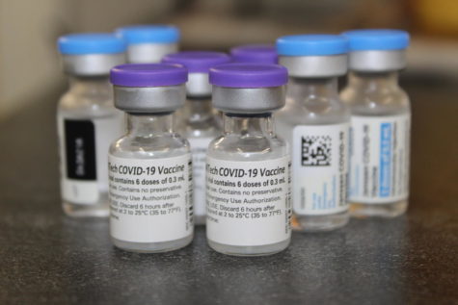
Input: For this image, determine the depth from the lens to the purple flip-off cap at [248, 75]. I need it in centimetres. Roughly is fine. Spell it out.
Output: Twenty-five centimetres
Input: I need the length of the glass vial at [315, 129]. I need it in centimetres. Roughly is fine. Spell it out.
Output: Four centimetres
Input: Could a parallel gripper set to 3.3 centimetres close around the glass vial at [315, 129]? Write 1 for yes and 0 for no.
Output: 1
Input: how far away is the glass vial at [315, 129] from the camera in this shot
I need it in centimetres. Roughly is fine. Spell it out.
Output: Twenty-seven centimetres
